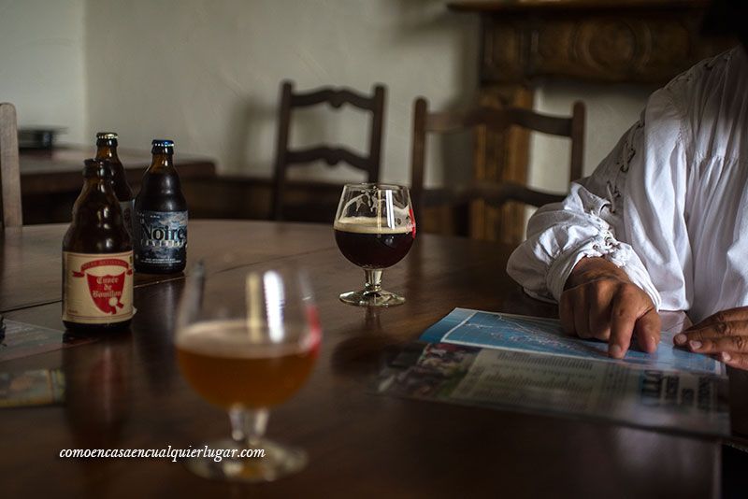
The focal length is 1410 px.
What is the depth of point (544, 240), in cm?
165.2
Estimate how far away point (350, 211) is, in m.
1.51
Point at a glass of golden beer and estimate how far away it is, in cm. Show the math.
Location: (248, 363)
Edges: (248, 273), (248, 480)
Apparent size = 480 - 273 = 207 px
Real size ≈ 14.6 cm
Depth = focal length × real size / apparent size = 1410 × 14.6 / 207 = 99.4 cm
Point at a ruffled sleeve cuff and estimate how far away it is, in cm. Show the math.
Location: (610, 254)
Edges: (553, 262), (646, 270)
Apparent size = √((646 - 553)² + (270 - 262)²) = 93 px
Real size ≈ 10.7 cm
Depth = focal length × real size / apparent size = 1410 × 10.7 / 93 = 162.2 cm
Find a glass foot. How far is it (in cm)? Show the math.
Location: (248, 466)
Edges: (184, 464), (307, 460)
Apparent size = √((307 - 184)² + (464 - 460)²) = 123 px
Real size ≈ 8.9 cm
Depth = focal length × real size / apparent size = 1410 × 8.9 / 123 = 102.0 cm
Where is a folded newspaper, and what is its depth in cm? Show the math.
Location: (560, 373)
Edges: (403, 353), (726, 398)
Apparent size = √((726 - 403)² + (398 - 353)²) = 326 px
Real size ≈ 29.0 cm
Depth = focal length × real size / apparent size = 1410 × 29.0 / 326 = 125.4 cm
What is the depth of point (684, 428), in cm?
113.0
